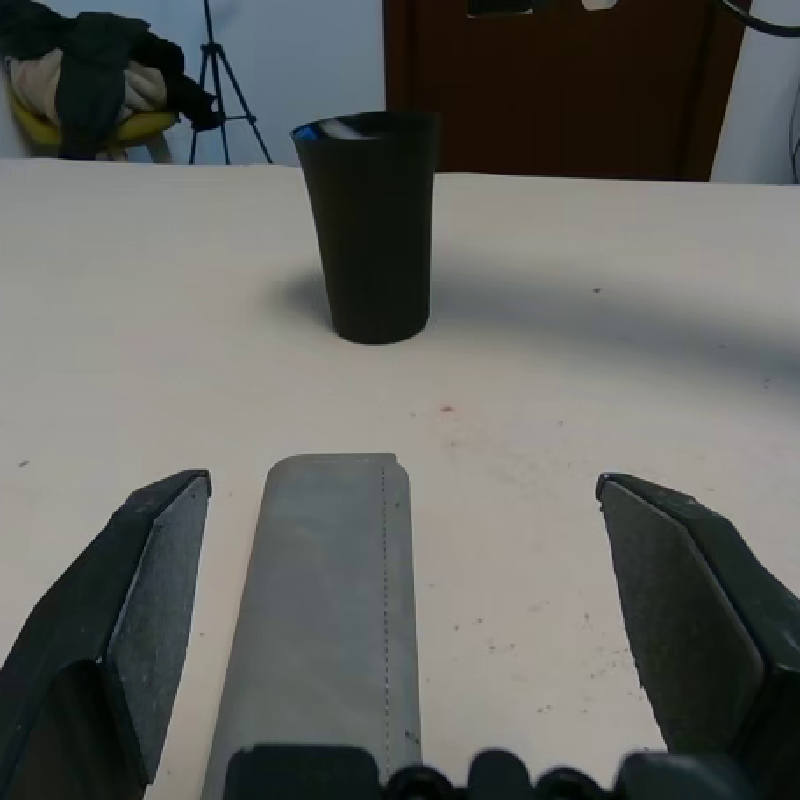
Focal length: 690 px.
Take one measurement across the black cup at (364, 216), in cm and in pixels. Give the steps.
Real span ≈ 13.1 cm
Opposite edges: (364, 114), (364, 342)
Apparent span = 342 - 114 = 228 px
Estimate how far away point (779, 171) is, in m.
1.784
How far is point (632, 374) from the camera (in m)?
0.358
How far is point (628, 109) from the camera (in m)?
1.869
